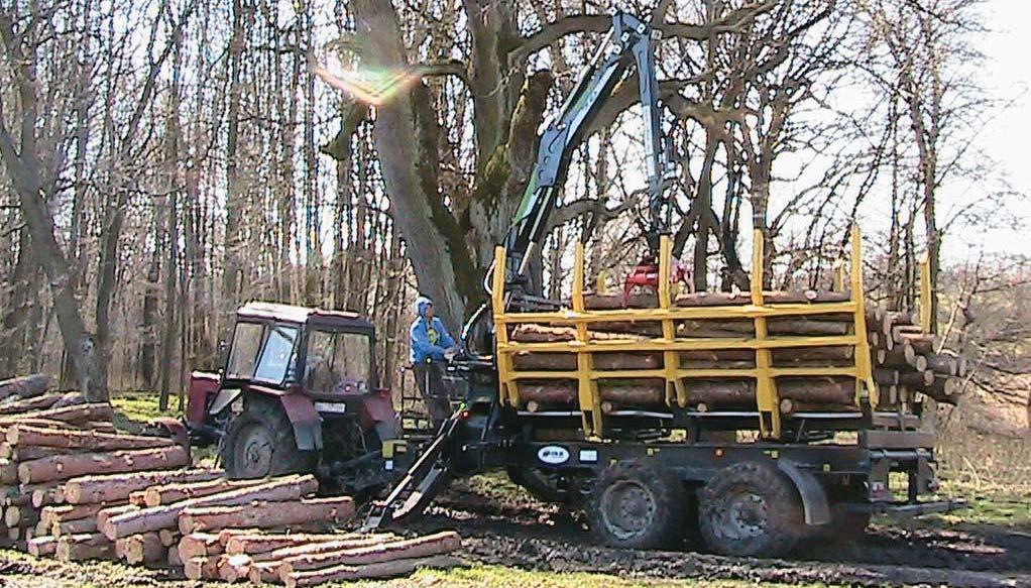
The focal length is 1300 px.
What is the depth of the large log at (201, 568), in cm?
1020.3
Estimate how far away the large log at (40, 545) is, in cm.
1135.2
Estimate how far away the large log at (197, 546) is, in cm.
1035.9
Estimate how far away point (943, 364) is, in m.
12.15
